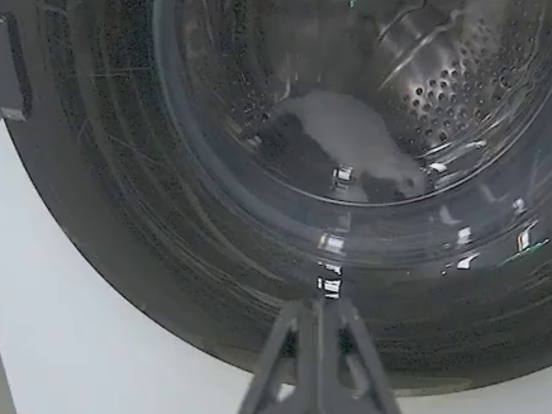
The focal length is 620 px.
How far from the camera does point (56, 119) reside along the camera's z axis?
415mm

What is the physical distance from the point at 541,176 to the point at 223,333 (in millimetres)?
260

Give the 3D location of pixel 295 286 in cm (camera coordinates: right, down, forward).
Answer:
(1.4, 5.9, 45.1)

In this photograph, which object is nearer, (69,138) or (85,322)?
(69,138)

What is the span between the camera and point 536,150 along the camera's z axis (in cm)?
44.1

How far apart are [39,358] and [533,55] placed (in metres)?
0.47

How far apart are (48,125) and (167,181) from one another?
8.3cm

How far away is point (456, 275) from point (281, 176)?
0.501ft

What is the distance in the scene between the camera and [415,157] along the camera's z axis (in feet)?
1.56

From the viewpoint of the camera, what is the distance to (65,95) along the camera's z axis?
16.20 inches

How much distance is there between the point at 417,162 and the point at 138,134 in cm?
20.6

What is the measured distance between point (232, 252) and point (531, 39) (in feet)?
0.84

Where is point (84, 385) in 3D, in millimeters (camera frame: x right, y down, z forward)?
(-171, 160, 550)

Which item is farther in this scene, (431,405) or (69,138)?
(431,405)

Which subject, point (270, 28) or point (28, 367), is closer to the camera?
point (270, 28)

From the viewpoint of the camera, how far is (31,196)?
0.47 m

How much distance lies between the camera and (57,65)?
1.327 ft

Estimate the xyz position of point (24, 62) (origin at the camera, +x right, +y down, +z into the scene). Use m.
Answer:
(-0.153, -0.087, 0.400)

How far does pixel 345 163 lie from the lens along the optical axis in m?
0.49

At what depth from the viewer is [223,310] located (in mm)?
456

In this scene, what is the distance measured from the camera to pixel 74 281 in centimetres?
50.4
